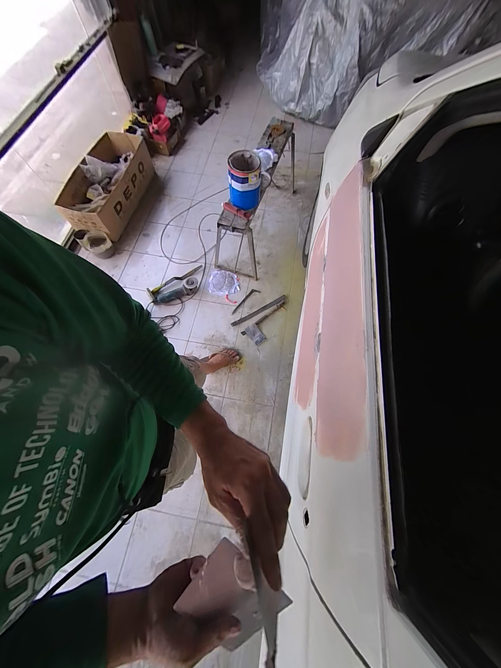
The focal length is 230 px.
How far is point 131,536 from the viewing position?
1.122 meters

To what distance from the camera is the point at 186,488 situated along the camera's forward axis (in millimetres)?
1217

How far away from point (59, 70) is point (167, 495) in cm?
294.2

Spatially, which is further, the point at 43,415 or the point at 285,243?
the point at 285,243

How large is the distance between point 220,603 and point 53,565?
20.9 cm

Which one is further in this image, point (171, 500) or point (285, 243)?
point (285, 243)

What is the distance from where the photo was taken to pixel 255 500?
0.249m

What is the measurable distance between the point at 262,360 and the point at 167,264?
107.3cm

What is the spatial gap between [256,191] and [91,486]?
1.405m

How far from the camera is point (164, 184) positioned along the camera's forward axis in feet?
6.907

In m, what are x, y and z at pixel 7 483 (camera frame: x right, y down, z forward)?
(-0.183, 0.113, 0.169)

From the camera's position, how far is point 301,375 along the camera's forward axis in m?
1.135

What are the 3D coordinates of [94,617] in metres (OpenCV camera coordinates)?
(-0.197, 0.358, 0.285)

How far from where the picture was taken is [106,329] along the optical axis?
268 mm

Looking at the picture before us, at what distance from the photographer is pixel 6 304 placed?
0.152 m

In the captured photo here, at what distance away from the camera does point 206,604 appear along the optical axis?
0.288m

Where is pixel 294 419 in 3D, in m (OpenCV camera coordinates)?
(0.154, 0.300, 0.791)

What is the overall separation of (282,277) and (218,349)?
0.723m

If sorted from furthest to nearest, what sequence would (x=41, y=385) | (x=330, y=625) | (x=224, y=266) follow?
(x=224, y=266) → (x=330, y=625) → (x=41, y=385)

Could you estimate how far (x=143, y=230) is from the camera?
187.5cm

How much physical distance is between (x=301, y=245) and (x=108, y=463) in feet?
6.214

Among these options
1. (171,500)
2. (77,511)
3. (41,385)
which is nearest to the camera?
(41,385)
